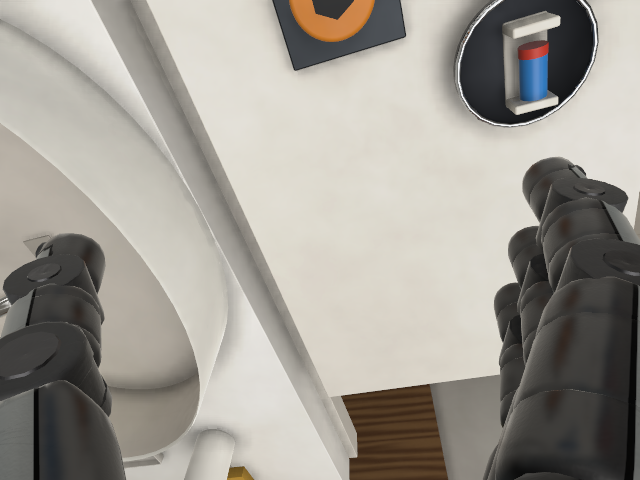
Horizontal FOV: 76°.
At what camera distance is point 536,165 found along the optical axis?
119 millimetres

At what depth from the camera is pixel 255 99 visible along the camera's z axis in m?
0.426

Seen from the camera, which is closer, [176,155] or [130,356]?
[176,155]

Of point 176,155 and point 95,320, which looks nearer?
point 95,320

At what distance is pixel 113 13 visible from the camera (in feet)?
1.357

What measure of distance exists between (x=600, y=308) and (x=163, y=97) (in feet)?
1.650

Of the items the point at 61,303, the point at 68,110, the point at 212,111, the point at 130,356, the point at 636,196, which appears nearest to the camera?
the point at 61,303

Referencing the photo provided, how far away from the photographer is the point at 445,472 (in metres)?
1.567

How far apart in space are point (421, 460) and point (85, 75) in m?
1.723

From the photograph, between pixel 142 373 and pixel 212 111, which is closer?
pixel 212 111

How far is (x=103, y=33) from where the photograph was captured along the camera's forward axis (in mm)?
398

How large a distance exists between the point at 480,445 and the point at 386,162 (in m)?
1.639

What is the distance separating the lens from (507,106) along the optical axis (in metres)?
0.381

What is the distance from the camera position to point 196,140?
1.757 feet

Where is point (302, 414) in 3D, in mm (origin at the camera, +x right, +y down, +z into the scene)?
(-32, 316, 741)

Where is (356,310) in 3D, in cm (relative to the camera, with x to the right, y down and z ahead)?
(5.2, 10.1, 58.9)

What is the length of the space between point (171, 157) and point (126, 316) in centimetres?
27.3

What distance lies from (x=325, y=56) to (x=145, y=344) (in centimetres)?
50.1

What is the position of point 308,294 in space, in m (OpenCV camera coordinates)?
(-0.016, 0.077, 0.576)

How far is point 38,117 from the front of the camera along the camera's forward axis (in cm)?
34.2

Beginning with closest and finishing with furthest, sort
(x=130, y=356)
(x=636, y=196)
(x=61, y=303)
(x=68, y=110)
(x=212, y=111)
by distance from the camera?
(x=61, y=303), (x=68, y=110), (x=212, y=111), (x=636, y=196), (x=130, y=356)

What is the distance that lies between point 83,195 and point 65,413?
19.16 inches

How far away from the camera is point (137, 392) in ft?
2.292
